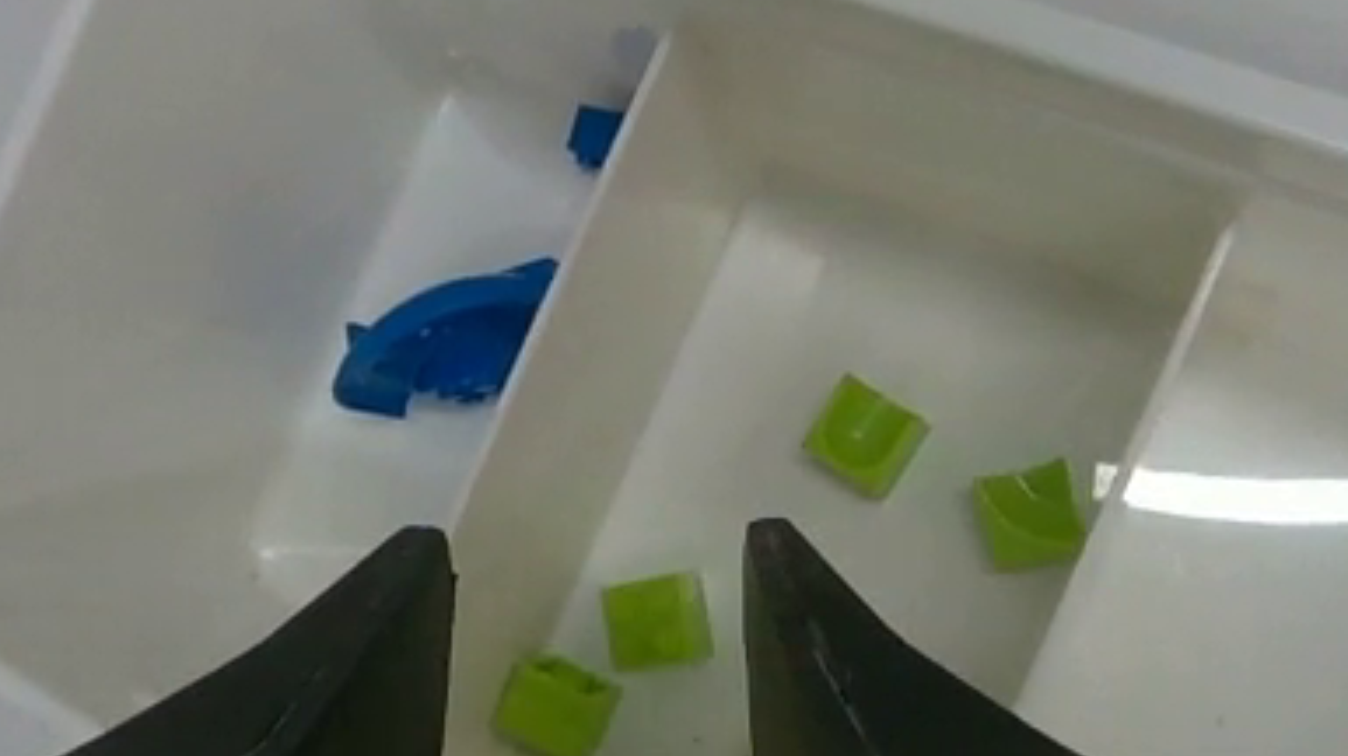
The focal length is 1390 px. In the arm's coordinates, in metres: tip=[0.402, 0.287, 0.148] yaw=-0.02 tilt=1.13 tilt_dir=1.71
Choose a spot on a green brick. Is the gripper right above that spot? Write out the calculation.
Green brick: pixel (656, 617)
Where the gripper would land: (825, 612)
Gap right in the image ≈ -0.028 m
Gap up in the image ≈ -0.002 m
Image right, in the arm's axes = (cos(yaw), sin(yaw)) = (cos(-0.02), sin(-0.02)) = (1.000, -0.020)
Image up, in the arm's axes = (-sin(yaw), cos(yaw)) = (0.020, 1.000)
Move = gap right × image right + gap up × image up = -0.028 × (1.000, -0.020) + (-0.002) × (0.020, 1.000) = (-0.028, -0.001) m
Goal = tip + move = (0.402, 0.287) + (-0.028, -0.001) = (0.374, 0.286) m
Length of the move = √((-0.028)² + (-0.001)²) = 0.028 m
Lined up (within 0.02 m)? 0.028 ≥ 0.02, so no
